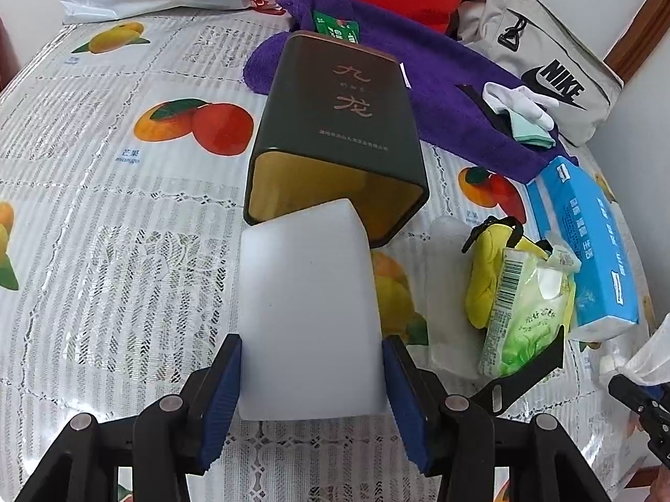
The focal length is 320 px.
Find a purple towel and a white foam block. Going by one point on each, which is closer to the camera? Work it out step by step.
Purple towel: at (437, 63), depth ≈ 32.5 cm
White foam block: at (308, 309), depth ≈ 10.7 cm
Compare the depths: 10.7 < 32.5
Closer to the camera: white foam block
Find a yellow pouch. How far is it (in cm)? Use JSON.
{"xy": [495, 234], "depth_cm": 17.5}
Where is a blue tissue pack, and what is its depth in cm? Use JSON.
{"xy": [567, 201], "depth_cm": 20.6}
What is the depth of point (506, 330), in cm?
14.5
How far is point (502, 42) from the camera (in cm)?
31.0
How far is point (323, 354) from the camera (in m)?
0.10
